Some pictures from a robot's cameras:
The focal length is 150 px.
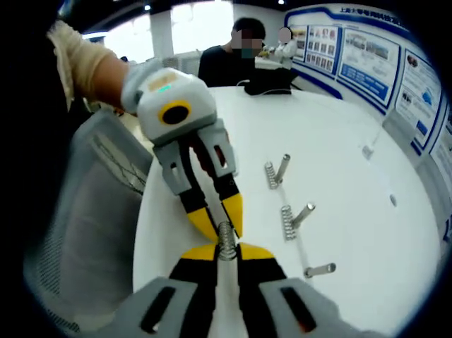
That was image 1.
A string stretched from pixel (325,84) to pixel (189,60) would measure 2.70 meters.
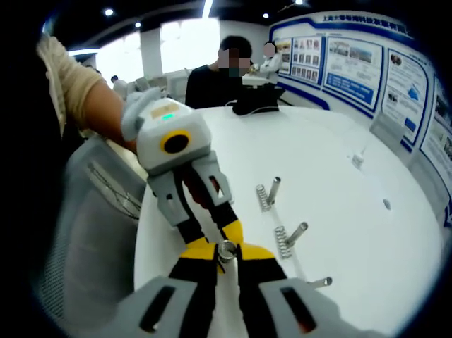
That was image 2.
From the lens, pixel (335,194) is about 0.27 meters away.
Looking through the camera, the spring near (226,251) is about 0.12 meters away.
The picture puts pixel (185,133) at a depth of 0.12 meters.
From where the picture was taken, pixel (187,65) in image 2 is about 3.28 meters away.
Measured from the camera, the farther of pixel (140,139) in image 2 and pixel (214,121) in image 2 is pixel (214,121) in image 2.
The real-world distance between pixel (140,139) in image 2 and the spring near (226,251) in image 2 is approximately 0.12 meters.
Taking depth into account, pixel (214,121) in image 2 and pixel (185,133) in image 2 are 0.45 meters apart.
